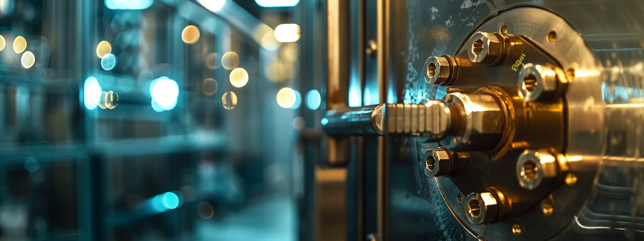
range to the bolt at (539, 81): 18.9 inches.
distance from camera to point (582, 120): 18.6 inches.
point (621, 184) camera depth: 17.7 inches.
